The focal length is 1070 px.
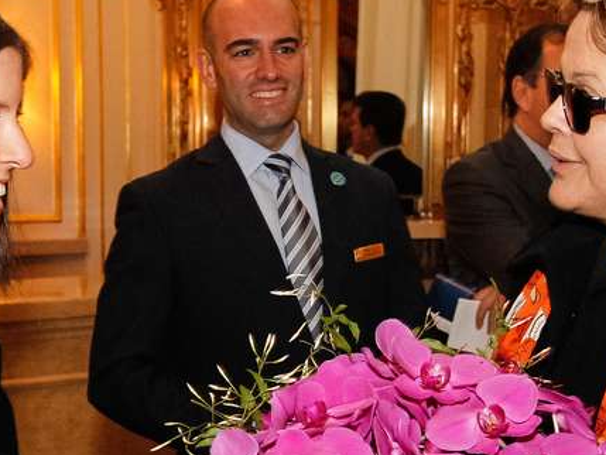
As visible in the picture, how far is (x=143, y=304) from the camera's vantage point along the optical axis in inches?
99.2

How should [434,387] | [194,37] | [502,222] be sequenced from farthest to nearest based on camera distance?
[194,37] > [502,222] > [434,387]

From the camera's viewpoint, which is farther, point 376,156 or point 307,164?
point 376,156

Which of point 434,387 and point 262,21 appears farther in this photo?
point 262,21

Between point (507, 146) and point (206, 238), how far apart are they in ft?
4.15

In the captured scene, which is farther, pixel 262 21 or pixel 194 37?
pixel 194 37

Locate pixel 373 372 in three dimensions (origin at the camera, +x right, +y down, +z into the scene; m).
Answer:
(0.09, 0.19, 1.36)

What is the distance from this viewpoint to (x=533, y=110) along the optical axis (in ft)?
11.3

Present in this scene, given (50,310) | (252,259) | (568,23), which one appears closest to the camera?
(568,23)

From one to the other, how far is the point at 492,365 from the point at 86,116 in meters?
5.38

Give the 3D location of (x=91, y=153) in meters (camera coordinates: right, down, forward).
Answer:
(-1.27, -0.45, 6.44)

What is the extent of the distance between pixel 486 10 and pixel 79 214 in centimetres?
269

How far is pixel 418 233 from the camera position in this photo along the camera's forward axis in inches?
234

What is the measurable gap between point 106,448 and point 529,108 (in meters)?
2.25

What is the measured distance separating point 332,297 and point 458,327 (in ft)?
1.71

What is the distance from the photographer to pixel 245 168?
2751 millimetres

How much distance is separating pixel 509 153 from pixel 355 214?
847mm

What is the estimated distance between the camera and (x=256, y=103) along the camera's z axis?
9.20ft

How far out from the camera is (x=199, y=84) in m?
6.04

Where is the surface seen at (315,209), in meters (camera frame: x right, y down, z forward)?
(0.03, -0.05, 2.78)

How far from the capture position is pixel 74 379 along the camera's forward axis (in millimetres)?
4442

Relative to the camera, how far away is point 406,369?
1.31m

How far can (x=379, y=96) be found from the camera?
6.05 meters
